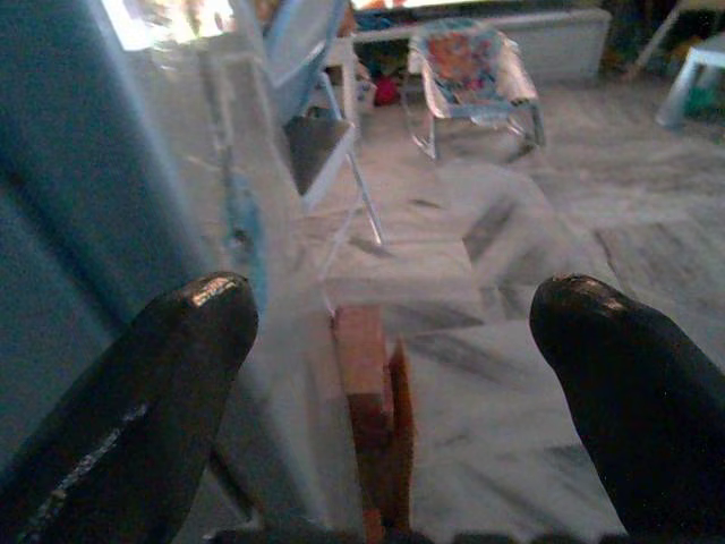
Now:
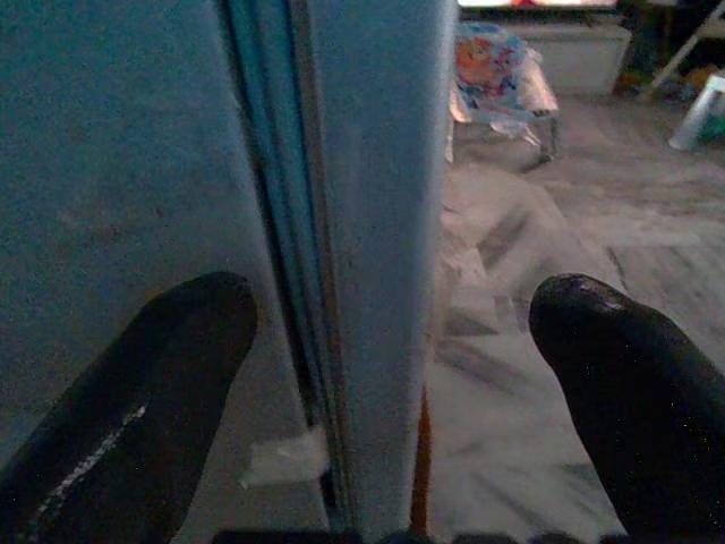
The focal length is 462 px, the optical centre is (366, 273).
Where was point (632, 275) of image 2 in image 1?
[619, 256]
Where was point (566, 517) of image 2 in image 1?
[557, 501]
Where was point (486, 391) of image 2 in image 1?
[473, 382]
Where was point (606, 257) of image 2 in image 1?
[593, 240]
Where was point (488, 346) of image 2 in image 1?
[475, 337]
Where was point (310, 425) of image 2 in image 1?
hidden
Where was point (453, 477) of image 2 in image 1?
[443, 469]
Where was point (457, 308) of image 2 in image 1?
[443, 302]
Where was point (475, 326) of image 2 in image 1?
[461, 319]
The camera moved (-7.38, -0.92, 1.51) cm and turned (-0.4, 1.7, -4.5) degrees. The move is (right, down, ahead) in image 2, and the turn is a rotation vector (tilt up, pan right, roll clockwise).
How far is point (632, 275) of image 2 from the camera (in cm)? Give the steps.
In image 1: (619, 256)
Lens distortion: small
Without the rotation = (619, 256) rotated by (0.4, -1.7, 4.5) degrees = (602, 272)
Disparity in x = 602 − 632 = -30 px
Pixels from centre = 602 − 366 = 236 px
Depth = (focal length × move right − pixels from centre × move ahead) ÷ disparity = (462 × (-7.38) − 236 × 1.51) ÷ (-30) = (-3409.56 − 356.36) ÷ (-30) = -3765.92 ÷ (-30) = 125.5 cm
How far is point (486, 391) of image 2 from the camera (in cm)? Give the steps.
In image 1: (473, 382)
Lens distortion: small
Without the rotation = (473, 382) rotated by (0.4, -1.7, 4.5) degrees = (450, 385)
Disparity in x = 450 − 486 = -36 px
Pixels from centre = 450 − 366 = 84 px
Depth = (focal length × move right − pixels from centre × move ahead) ÷ disparity = (462 × (-7.38) − 84 × 1.51) ÷ (-36) = (-3409.56 − 126.84) ÷ (-36) = -3536.4 ÷ (-36) = 98.2 cm
